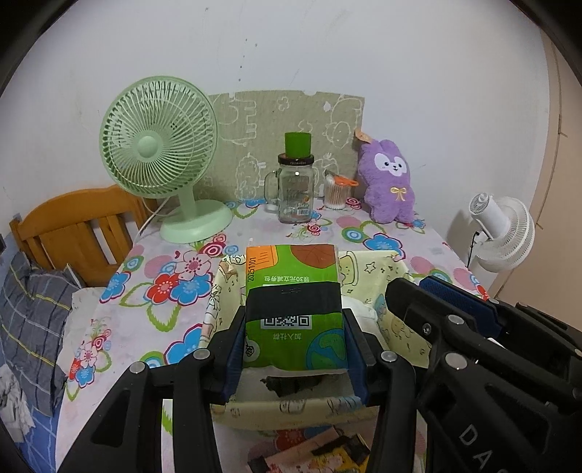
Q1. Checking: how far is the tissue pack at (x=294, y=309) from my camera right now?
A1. roughly 10.2 centimeters

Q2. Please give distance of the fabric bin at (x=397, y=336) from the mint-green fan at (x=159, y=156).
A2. roughly 39.9 centimeters

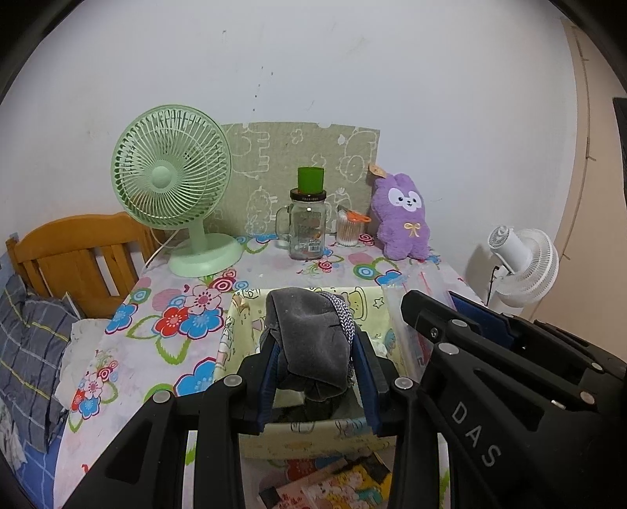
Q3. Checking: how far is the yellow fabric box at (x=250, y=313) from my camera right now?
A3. roughly 25.8 centimeters

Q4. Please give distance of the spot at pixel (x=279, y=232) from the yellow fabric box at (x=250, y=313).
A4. roughly 37.5 centimeters

